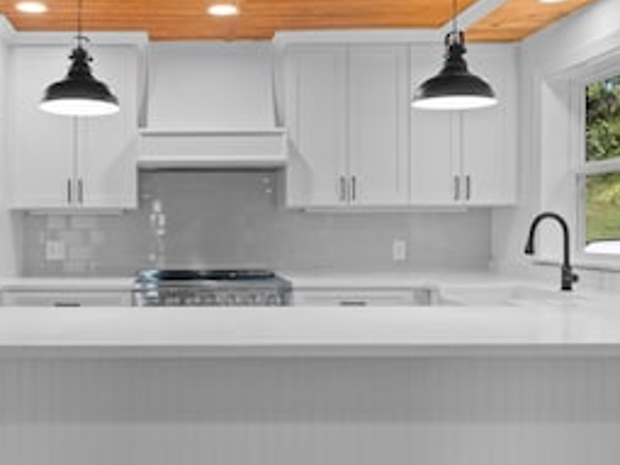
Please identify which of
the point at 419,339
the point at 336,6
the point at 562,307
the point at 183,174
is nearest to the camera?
the point at 419,339

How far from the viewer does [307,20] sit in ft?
15.5

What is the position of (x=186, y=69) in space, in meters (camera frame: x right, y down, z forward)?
(-0.74, -0.96, 5.10)

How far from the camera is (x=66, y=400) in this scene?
242 cm

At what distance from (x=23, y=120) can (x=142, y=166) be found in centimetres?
74

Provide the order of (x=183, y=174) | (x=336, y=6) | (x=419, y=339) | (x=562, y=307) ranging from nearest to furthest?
(x=419, y=339) < (x=562, y=307) < (x=336, y=6) < (x=183, y=174)

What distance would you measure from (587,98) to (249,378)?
295 centimetres

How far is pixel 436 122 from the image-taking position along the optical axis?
5127 mm

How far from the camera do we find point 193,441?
2488 mm

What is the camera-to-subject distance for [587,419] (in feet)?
8.72

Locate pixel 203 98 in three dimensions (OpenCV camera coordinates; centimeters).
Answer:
(-64, -79, 510)

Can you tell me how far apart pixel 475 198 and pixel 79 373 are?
3217 millimetres

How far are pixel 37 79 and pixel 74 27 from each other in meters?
0.35

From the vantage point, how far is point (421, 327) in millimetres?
2605

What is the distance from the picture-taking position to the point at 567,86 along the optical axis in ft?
15.9

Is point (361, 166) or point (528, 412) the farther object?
point (361, 166)

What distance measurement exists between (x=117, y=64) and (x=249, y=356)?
116 inches

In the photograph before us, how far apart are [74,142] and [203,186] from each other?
86 cm

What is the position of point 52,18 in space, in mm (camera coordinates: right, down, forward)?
(-1365, -1137, 4471)

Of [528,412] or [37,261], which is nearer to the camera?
[528,412]

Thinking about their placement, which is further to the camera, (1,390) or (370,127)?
(370,127)

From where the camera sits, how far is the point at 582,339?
8.00 ft

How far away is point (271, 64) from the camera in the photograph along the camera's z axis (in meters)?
5.17
